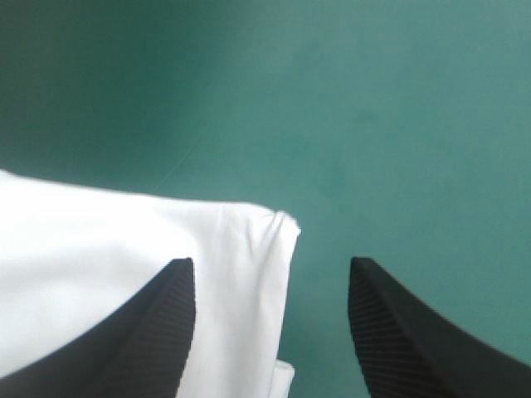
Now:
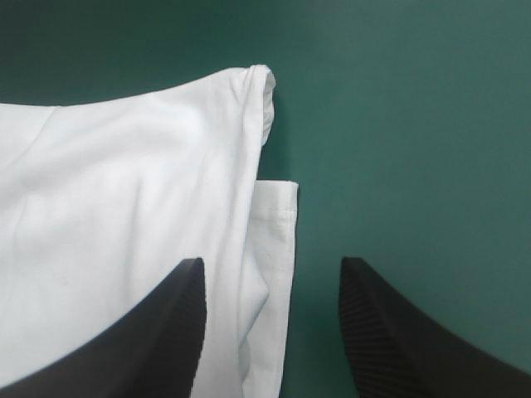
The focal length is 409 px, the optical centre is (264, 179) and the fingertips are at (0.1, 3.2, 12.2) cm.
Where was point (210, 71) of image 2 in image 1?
[219, 197]
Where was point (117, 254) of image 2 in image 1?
out of view
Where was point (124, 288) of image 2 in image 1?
out of view
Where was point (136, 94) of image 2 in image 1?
[123, 191]
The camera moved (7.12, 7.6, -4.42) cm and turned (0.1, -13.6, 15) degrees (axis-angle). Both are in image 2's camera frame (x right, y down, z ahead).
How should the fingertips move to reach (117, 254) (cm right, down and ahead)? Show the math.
Same point in image 1: out of view, so can't triangulate
Depth ≈ 25.4 cm
Right of the camera = (x - centre x) · depth / focal length = (117 - 264) · 25.4 / 409 = -9.1 cm
Down from the camera = (y - centre y) · depth / focal length = (254 - 179) · 25.4 / 409 = 4.7 cm
Offset = (right, down, depth) - fingertips = (-9.1, 4.7, 25.4) - (0.1, 3.2, 12.2) = (-9.2, 1.5, 13.2) cm
Between the fingers? no
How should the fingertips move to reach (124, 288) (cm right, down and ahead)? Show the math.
Same point in image 1: out of view, so can't triangulate
Depth ≈ 24.6 cm
Right of the camera = (x - centre x) · depth / focal length = (124 - 264) · 24.6 / 409 = -8.4 cm
Down from the camera = (y - centre y) · depth / focal length = (288 - 179) · 24.6 / 409 = 6.6 cm
Offset = (right, down, depth) - fingertips = (-8.4, 6.6, 24.6) - (0.1, 3.2, 12.2) = (-8.5, 3.4, 12.4) cm
Between the fingers? no
